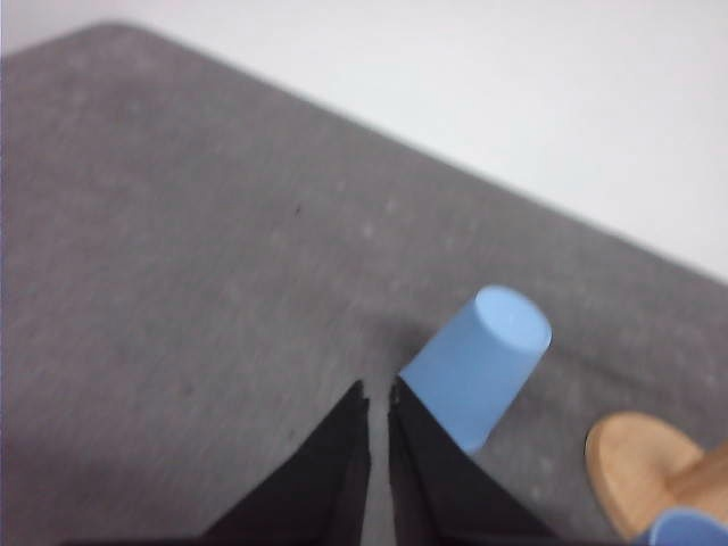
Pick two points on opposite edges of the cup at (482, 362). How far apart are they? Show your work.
Physical size ≈ 6.7 cm
Edge pixels: (444, 326), (515, 393)
Size in pixels = √((515 - 444)² + (393 - 326)²) = 98 px
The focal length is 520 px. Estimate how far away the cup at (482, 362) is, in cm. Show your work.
Depth = focal length · physical size / size in pixels = 520 · 6.7 / 98 = 35.6 cm
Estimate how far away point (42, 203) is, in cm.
41.7
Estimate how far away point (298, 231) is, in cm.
51.4
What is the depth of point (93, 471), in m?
0.287
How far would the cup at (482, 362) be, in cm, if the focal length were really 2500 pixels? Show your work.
Depth = focal length · physical size / size in pixels = 2500 · 6.7 / 98 = 170.9 cm
